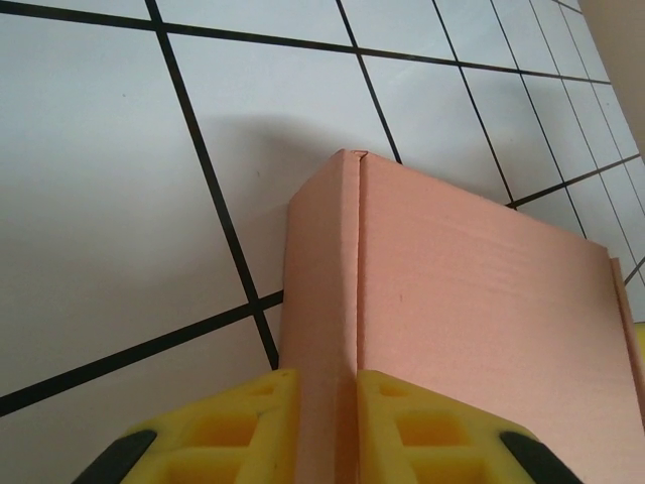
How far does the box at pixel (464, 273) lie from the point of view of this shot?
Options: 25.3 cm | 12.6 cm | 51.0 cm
12.6 cm
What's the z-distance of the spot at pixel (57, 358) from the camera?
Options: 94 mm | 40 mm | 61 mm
94 mm
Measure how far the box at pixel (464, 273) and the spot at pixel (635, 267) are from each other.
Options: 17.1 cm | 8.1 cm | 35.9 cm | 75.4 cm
35.9 cm
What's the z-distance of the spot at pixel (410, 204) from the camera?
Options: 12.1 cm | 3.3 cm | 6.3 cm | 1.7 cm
12.1 cm
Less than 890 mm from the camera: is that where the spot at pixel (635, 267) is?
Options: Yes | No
Yes
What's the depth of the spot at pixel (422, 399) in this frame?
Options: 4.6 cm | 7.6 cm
7.6 cm
